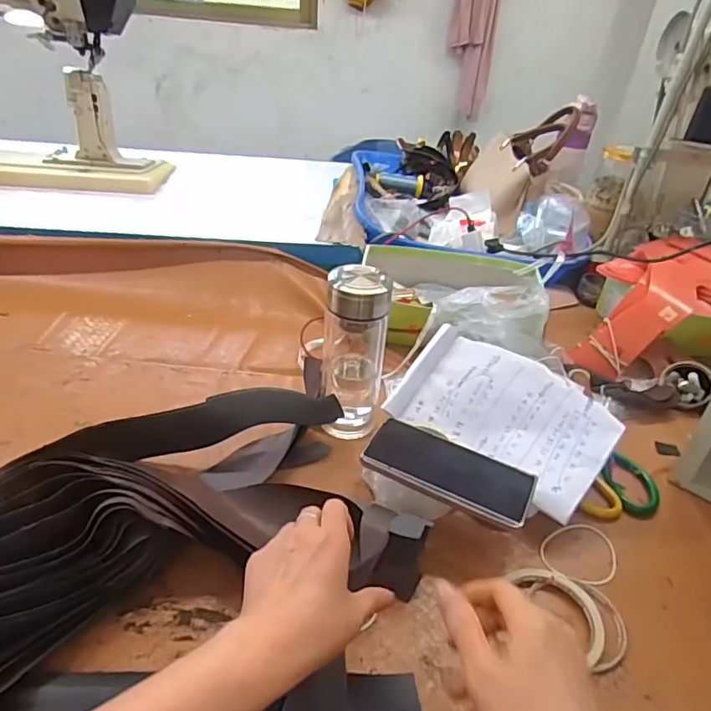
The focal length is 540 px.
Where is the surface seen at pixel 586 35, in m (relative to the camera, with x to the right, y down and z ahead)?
(0.857, -1.185, 2.017)

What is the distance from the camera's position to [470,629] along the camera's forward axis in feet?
1.100

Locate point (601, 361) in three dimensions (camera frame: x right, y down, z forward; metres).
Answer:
(0.368, 0.009, 0.816)

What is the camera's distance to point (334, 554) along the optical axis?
1.220ft

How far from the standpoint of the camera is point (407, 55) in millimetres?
2117

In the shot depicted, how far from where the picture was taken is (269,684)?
0.308 meters

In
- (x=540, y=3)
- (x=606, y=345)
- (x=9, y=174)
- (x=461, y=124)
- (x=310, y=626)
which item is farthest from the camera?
(x=461, y=124)

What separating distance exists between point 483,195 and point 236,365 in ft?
2.161

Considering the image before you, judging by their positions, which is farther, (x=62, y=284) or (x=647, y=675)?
(x=62, y=284)

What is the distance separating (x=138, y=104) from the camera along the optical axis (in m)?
2.174

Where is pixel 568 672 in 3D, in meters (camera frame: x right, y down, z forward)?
(0.119, 0.177, 0.305)

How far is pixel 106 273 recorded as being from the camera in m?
0.936

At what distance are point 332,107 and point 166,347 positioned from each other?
1803 mm

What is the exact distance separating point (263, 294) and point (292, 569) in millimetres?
629

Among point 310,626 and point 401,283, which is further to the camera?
point 401,283

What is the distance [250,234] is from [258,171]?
264 millimetres

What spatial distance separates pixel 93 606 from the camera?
1.403 feet

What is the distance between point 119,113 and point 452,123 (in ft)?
4.355

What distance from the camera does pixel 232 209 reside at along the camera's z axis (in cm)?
112.3

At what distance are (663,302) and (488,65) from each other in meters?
1.593

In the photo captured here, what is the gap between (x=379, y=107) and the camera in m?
2.249

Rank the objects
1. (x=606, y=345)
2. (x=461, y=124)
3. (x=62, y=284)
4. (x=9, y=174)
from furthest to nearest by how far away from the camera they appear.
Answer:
(x=461, y=124), (x=9, y=174), (x=62, y=284), (x=606, y=345)

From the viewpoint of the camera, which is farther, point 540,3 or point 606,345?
point 540,3
